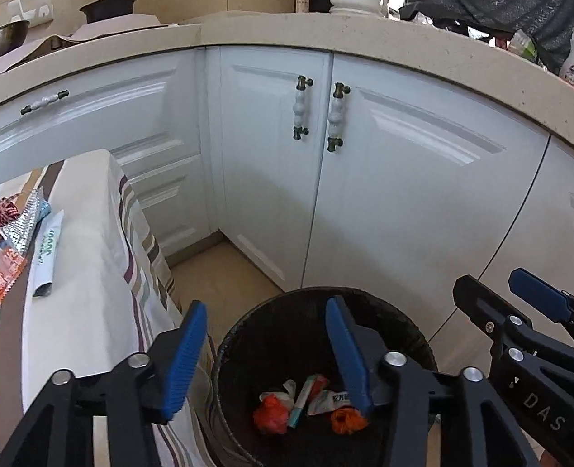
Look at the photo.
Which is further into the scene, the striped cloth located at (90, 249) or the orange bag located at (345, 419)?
the orange bag
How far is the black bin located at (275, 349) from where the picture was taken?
around 38.1 cm
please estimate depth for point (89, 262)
around 16.1 cm
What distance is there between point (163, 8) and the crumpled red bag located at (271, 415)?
around 139.6 cm
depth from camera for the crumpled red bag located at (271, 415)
around 31.6 cm
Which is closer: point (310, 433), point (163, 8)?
point (310, 433)
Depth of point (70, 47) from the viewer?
around 33.7 cm
